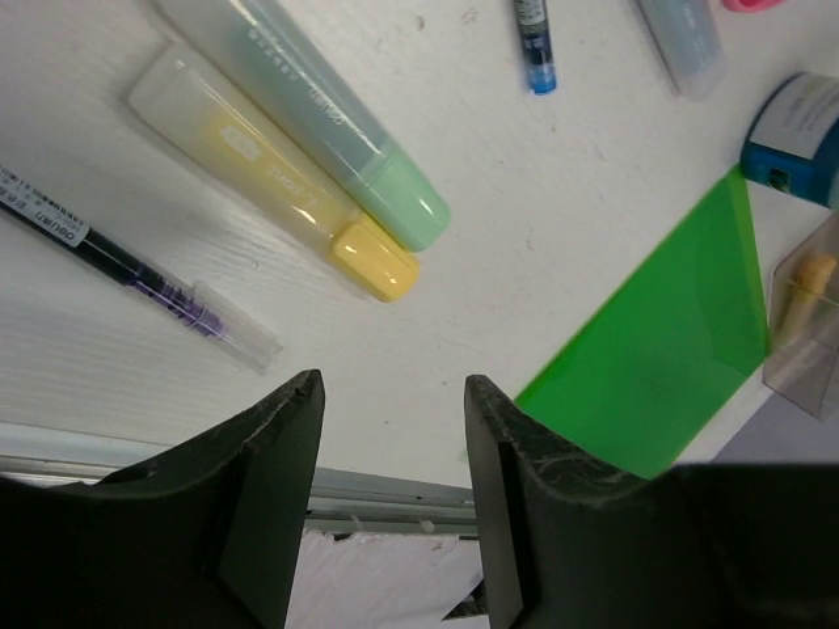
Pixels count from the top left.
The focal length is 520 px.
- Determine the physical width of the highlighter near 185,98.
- Just about 0.9 inches.
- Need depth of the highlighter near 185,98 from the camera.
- Approximately 5.6 inches.
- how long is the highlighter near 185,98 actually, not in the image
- 4.5 inches.
